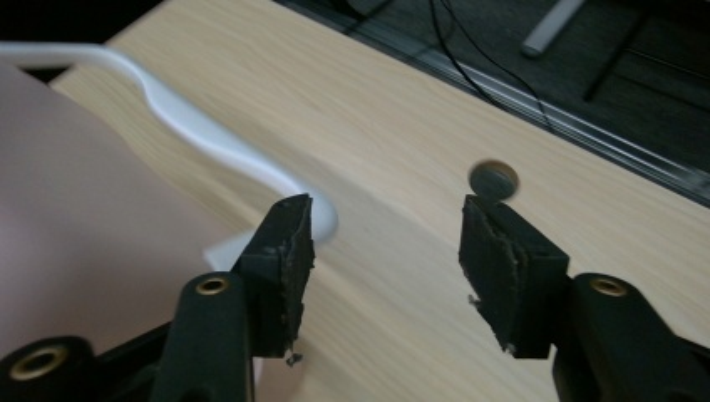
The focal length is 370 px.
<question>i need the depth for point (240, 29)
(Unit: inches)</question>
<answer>Looks like 19.9 inches.</answer>
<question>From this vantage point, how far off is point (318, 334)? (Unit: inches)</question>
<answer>Somewhere near 12.4 inches.</answer>
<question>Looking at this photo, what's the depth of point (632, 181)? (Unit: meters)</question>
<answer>Approximately 0.351 meters.</answer>
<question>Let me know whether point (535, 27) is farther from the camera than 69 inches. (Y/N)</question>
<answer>N</answer>
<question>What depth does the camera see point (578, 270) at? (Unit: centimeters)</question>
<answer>I'd estimate 31.7 centimeters.</answer>
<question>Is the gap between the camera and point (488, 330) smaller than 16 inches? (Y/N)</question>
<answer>Y</answer>
